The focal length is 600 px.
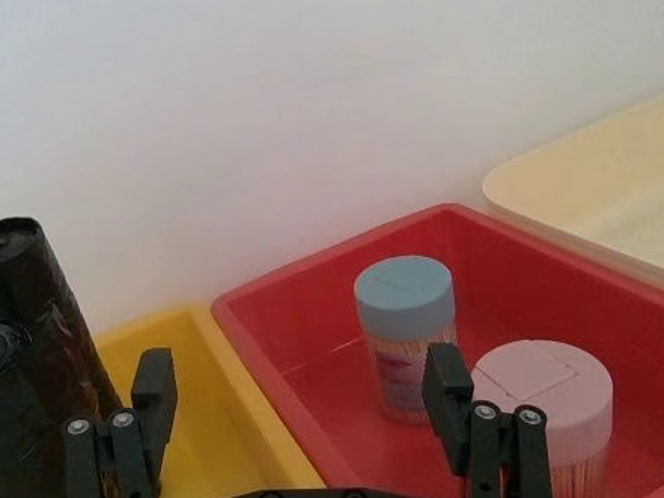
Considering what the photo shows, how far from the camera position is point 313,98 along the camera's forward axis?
403 millimetres

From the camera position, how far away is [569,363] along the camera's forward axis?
229 mm

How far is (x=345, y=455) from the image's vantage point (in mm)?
311

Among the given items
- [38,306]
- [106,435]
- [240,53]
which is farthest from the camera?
[240,53]

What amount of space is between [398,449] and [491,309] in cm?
12.3

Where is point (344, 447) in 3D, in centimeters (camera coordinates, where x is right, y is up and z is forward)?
(0.6, -10.7, 31.6)

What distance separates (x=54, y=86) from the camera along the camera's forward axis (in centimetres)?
32.3

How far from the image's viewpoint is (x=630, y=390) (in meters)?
0.302

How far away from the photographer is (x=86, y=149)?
341 millimetres

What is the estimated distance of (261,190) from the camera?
40.5cm

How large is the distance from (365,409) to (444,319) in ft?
0.261

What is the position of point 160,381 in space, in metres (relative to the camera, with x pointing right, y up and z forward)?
(-0.048, -0.037, 0.160)

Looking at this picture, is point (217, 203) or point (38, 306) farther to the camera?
point (217, 203)

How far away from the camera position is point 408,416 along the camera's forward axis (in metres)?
0.321

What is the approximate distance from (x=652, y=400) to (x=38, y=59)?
14.14 inches

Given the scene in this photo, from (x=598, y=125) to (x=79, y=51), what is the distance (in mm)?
399

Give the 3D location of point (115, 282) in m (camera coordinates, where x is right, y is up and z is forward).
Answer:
(-0.140, -0.021, 0.372)

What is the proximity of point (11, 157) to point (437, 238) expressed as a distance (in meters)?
0.271

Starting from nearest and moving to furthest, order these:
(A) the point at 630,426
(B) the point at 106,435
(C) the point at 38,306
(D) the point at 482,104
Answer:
(B) the point at 106,435, (C) the point at 38,306, (A) the point at 630,426, (D) the point at 482,104

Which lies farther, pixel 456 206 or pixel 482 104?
pixel 482 104

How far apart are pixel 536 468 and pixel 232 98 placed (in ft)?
0.977

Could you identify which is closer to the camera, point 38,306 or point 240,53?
point 38,306

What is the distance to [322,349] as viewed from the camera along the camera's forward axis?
391mm
